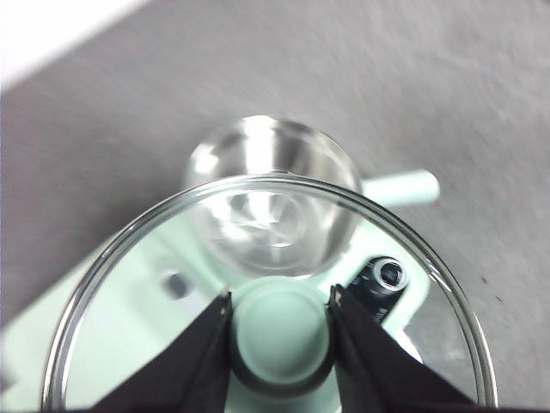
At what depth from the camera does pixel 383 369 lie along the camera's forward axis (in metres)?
0.077

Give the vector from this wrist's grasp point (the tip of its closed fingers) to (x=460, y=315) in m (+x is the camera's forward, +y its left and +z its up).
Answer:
(0.028, -0.068, -0.012)

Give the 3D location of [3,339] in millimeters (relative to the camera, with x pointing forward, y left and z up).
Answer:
(325, 232, -110)

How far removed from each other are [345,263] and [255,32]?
398 millimetres

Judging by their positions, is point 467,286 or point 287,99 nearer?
point 467,286

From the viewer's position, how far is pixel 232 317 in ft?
0.349

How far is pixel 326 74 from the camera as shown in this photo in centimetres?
58.4

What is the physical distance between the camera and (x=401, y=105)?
0.571 m

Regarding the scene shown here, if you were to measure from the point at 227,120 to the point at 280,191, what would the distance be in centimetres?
38.4

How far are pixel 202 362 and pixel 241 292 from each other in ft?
0.095

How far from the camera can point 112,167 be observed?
19.36 inches

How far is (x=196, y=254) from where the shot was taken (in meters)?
0.354

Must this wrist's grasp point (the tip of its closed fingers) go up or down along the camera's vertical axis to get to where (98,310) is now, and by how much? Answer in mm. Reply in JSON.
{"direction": "down", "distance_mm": 61}

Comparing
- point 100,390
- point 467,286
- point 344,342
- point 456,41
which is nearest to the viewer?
point 344,342

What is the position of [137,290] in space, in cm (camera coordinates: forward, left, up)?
(35.0, 12.9, -7.5)

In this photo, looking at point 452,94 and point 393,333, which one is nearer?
point 393,333

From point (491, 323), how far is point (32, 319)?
18.43 inches

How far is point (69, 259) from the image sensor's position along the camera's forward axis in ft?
1.445

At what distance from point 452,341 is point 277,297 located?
406 mm

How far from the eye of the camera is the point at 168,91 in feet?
1.791

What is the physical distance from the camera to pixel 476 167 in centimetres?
53.7

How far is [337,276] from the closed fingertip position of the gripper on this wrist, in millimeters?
286

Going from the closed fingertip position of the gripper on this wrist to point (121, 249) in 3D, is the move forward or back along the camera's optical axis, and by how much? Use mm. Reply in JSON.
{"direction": "forward", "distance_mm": 33}

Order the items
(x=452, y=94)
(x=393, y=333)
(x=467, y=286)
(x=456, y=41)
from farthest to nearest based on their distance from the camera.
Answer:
(x=456, y=41) > (x=452, y=94) > (x=467, y=286) > (x=393, y=333)

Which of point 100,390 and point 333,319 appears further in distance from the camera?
point 100,390

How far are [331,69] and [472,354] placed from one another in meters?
0.516

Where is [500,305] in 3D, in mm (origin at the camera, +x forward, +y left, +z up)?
(459, -256, -116)
